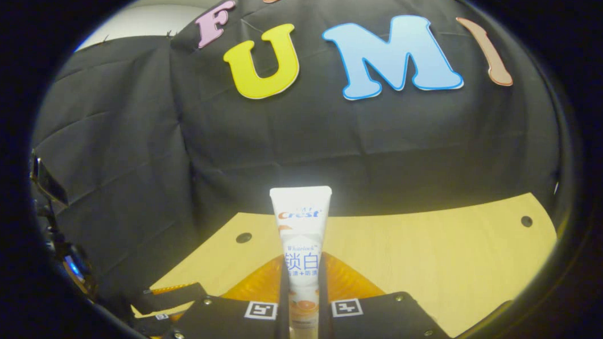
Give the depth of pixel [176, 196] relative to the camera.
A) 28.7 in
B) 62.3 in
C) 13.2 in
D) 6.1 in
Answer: A
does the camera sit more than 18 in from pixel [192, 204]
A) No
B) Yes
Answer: B
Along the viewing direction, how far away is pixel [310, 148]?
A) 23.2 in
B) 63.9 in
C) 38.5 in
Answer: A
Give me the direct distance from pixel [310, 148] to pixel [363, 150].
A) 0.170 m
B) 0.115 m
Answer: A
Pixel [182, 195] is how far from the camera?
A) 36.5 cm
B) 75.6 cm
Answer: B
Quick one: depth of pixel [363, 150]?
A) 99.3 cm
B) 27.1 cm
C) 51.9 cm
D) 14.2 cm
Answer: C
